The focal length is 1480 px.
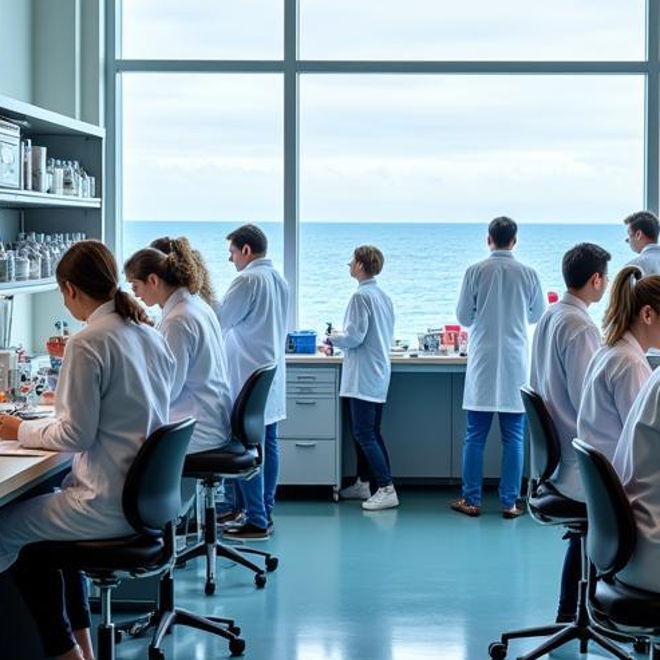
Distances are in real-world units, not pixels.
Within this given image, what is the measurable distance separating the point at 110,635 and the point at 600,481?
1636mm

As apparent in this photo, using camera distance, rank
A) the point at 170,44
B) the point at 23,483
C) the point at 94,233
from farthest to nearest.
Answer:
1. the point at 170,44
2. the point at 94,233
3. the point at 23,483

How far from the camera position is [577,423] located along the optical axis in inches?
187

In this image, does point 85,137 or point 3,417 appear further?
point 85,137

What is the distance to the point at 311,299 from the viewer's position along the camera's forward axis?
370 inches

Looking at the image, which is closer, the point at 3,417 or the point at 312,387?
the point at 3,417

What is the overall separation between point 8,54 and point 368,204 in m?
2.81

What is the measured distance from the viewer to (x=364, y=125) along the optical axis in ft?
31.8

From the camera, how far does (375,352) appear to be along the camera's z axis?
25.9 feet

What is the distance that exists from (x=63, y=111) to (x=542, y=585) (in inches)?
161

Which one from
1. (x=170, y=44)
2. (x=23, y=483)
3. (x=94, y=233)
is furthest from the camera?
(x=170, y=44)

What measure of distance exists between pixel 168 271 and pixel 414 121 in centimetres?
457

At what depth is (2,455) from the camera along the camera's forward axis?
4.41 meters

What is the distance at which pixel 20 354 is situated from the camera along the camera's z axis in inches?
237

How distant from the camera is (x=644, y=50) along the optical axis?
861 centimetres

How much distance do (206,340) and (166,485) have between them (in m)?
1.52

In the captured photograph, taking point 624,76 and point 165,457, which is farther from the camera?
point 624,76

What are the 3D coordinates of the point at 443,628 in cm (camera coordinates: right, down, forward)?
(42, 111, 544)

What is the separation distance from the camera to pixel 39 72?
8545mm

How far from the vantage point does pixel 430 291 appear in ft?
68.4

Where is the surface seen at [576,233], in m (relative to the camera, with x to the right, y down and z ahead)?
(3.29, -1.29, 19.63)

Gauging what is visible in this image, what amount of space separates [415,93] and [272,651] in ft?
16.5

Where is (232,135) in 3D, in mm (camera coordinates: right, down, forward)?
(-599, -1198, 9267)
